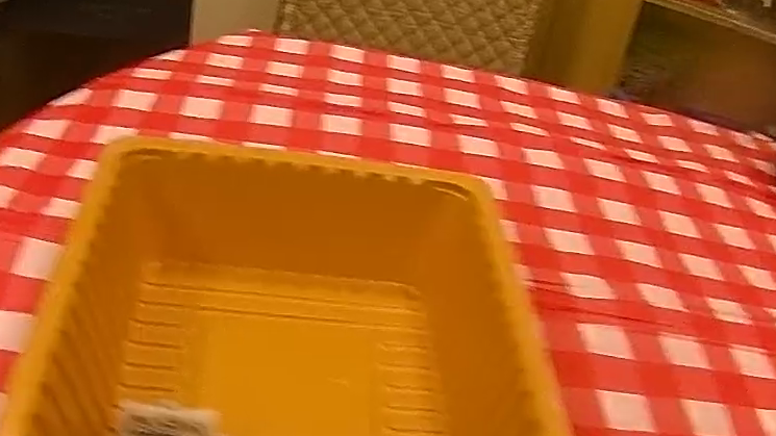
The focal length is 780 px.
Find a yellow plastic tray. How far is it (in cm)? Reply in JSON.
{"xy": [345, 308], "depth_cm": 43.4}
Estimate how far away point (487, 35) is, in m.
1.28
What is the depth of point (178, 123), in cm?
56.6
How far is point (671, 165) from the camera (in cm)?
66.9
